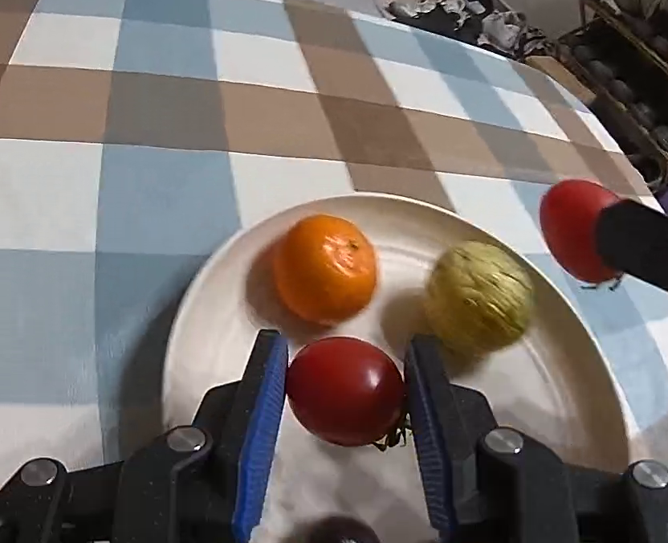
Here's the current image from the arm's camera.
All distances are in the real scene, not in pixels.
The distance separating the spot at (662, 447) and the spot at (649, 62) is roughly 177.0 centimeters.
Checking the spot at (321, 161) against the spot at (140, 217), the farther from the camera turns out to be the spot at (321, 161).
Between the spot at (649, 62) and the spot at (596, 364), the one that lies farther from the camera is the spot at (649, 62).
